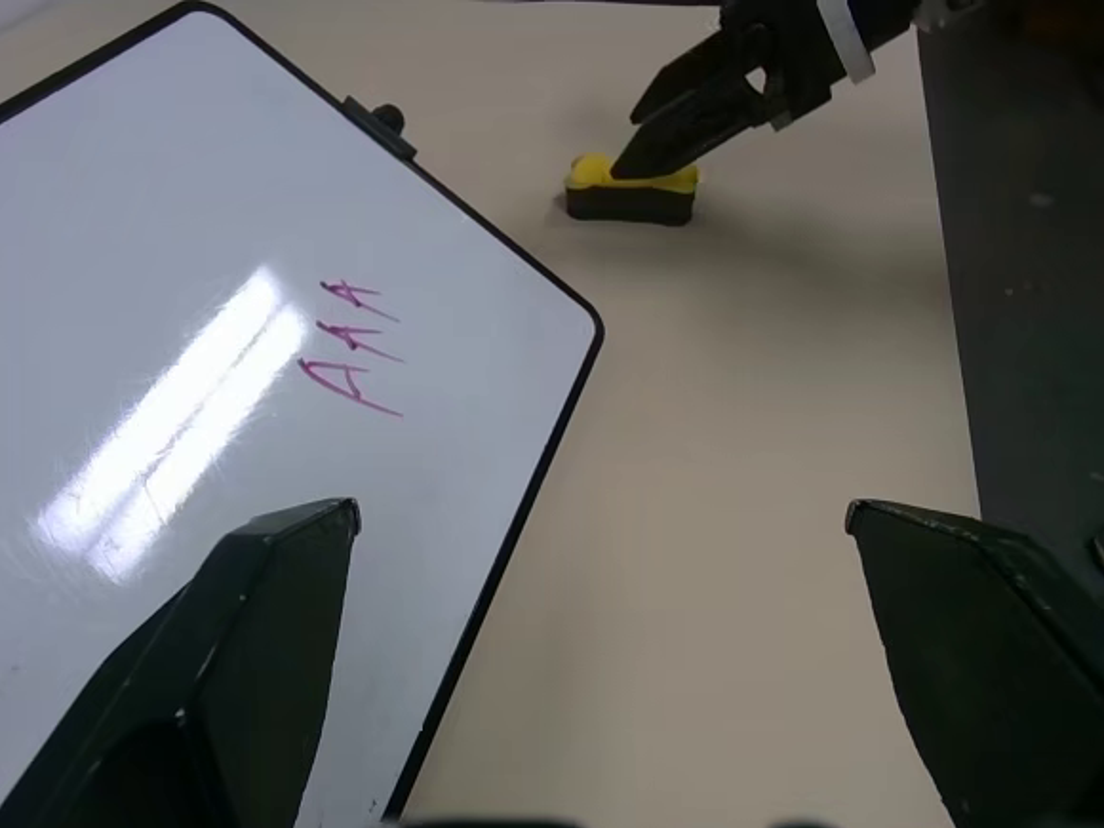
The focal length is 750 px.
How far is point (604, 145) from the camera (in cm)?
41.8
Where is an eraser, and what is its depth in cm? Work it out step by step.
Location: (665, 198)
Edges: (565, 185), (693, 194)
Apparent span = √((693 - 565)² + (194 - 185)²) = 128 px
Actual span ≈ 6.3 cm
Depth = focal length · actual span / apparent span = 750 · 6.3 / 128 = 36.9 cm
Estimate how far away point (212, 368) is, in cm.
21.6
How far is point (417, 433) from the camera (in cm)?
24.6
